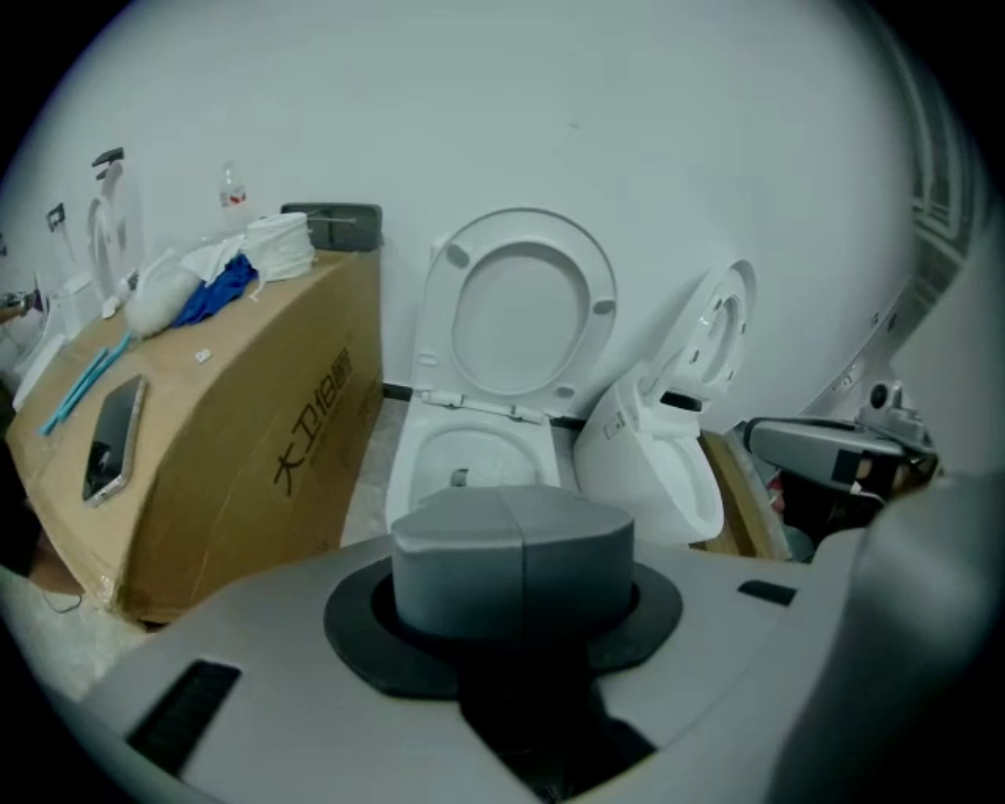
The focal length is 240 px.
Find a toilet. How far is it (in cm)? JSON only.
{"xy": [518, 305], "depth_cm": 40.0}
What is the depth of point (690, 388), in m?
0.666
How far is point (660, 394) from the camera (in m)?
0.664
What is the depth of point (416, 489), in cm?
44.6
